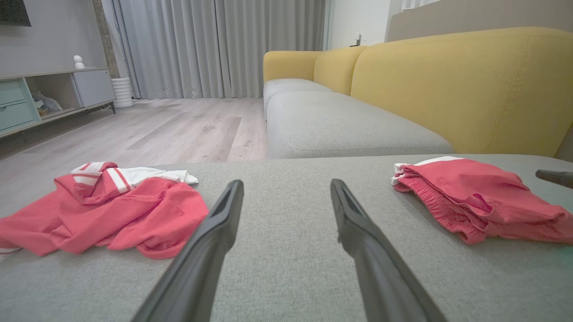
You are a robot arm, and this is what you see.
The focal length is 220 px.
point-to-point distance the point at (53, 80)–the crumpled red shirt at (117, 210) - 264.0cm
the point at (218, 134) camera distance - 182.4cm
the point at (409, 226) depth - 25.6cm
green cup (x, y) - can't see any green cup
